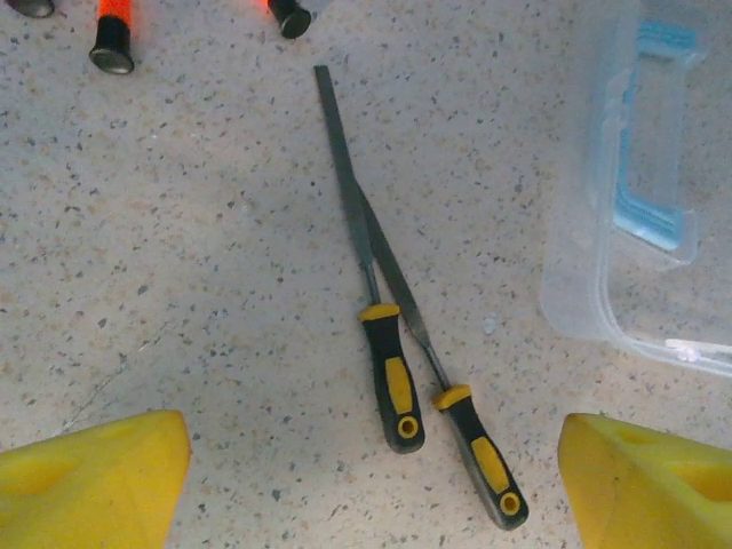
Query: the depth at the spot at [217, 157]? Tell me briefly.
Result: Around 19.0 cm.
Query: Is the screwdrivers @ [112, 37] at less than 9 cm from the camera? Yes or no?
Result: No
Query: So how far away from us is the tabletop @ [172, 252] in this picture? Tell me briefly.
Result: Roughly 18.0 cm.
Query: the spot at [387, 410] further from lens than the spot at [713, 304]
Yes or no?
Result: No
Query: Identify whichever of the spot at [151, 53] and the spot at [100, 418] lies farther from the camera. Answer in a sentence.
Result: It would be the spot at [151, 53].
